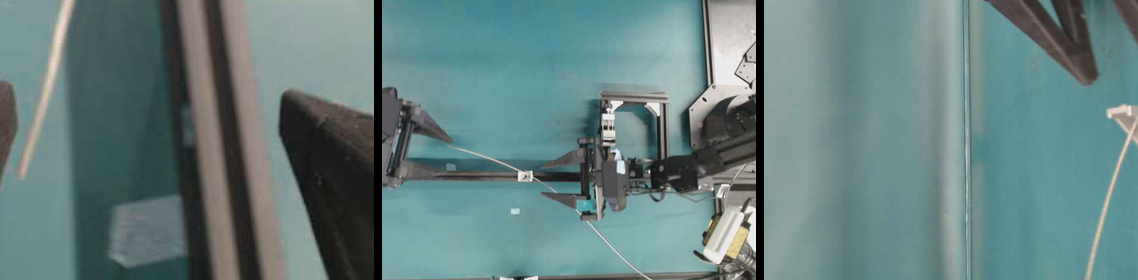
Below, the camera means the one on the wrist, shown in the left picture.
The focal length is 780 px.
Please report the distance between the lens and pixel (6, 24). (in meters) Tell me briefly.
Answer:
Estimated at 0.240 meters.
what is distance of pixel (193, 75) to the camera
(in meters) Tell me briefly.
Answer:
Its depth is about 0.211 meters.
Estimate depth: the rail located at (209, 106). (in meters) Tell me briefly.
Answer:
I'd say 0.209 meters.
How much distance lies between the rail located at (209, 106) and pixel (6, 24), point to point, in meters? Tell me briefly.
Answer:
0.075 meters or so.
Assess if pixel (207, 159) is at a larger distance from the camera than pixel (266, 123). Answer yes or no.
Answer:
No
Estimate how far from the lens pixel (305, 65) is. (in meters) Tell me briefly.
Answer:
Estimated at 0.268 meters.
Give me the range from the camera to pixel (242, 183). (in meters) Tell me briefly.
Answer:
Pixel (242, 183) sits about 0.205 meters away.
